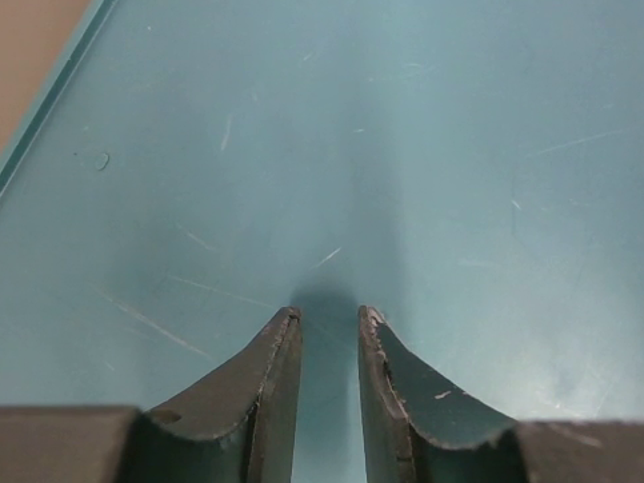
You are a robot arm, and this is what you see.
> closer to camera: the spot at (x=59, y=18) or the spot at (x=236, y=364)? Reply in plain English.
Pretty sure it's the spot at (x=236, y=364).
> Tell me the distance from the camera to the spot at (x=450, y=79). Reply in plain English.
Approximately 158 millimetres.
> How far off is the spot at (x=512, y=310) from whoever took this picture? Reply in plain English.
About 156 millimetres from the camera.
> What's the camera's distance to the spot at (x=324, y=470)? Reply in plain English.
It's roughly 152 millimetres from the lens.
> Tell me the distance from the camera to the spot at (x=584, y=164). Reply in plain English.
Estimated at 158 millimetres.
> Estimate the camera's range to the spot at (x=295, y=23). Reply in plain English.
Roughly 157 millimetres from the viewpoint.
